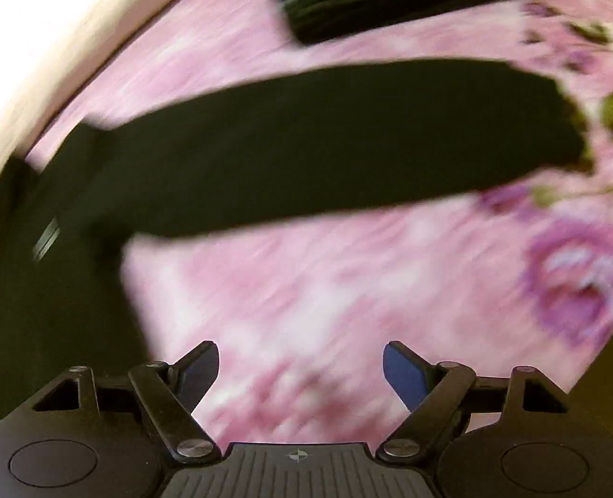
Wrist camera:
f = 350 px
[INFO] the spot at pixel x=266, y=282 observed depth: 10.7 in
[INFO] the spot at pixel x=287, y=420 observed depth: 9.1 in
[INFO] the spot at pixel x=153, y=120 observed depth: 14.9 in
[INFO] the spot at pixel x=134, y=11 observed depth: 18.0 in
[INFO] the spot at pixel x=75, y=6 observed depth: 16.2 in
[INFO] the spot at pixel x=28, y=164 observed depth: 16.8 in
